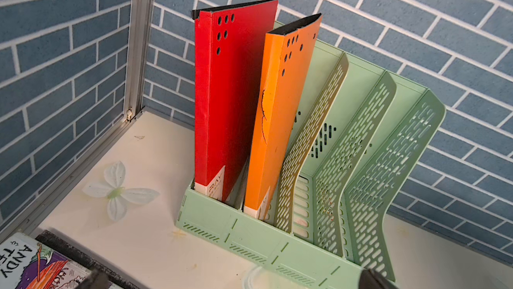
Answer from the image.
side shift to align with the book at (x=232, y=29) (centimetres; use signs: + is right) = -0.1
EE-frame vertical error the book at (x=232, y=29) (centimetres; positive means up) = 4.6
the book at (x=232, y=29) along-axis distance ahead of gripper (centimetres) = 25.7
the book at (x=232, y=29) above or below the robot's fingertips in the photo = above
